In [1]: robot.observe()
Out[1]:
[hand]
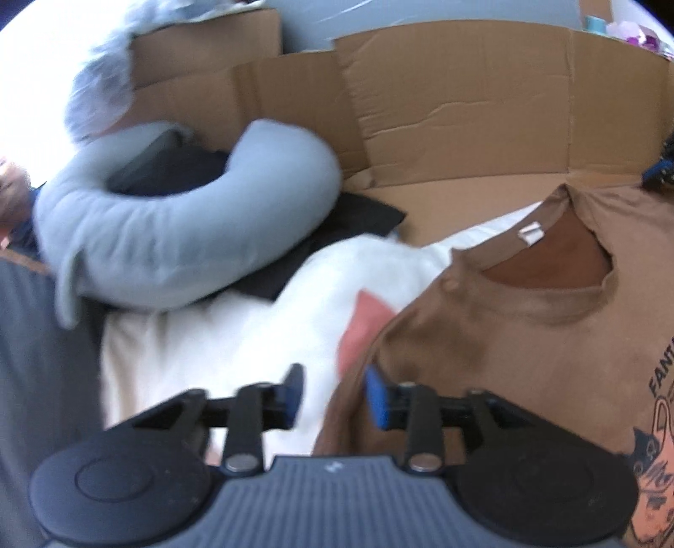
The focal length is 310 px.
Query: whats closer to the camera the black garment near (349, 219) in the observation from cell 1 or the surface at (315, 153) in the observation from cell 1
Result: the surface at (315, 153) in the observation from cell 1
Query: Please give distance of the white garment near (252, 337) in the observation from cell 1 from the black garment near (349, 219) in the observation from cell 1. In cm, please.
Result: 14.1 centimetres
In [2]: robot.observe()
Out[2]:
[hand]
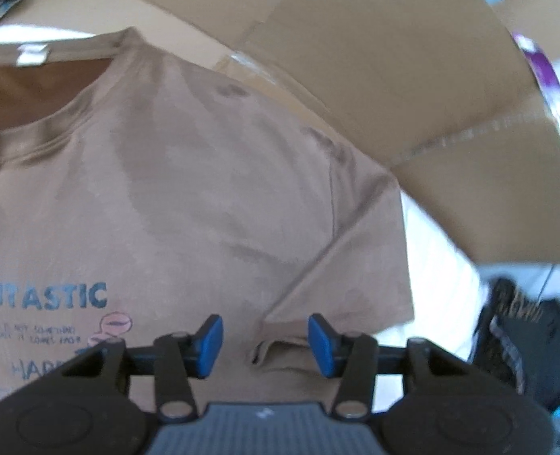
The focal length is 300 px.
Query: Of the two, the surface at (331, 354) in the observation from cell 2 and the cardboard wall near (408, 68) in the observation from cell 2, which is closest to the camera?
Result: the surface at (331, 354) in the observation from cell 2
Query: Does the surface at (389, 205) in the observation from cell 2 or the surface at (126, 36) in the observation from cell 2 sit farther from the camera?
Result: the surface at (389, 205) in the observation from cell 2
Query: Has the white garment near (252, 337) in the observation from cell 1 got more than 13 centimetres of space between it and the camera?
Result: yes
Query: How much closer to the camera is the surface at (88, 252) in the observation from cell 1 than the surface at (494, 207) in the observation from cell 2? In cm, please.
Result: 11.4 centimetres
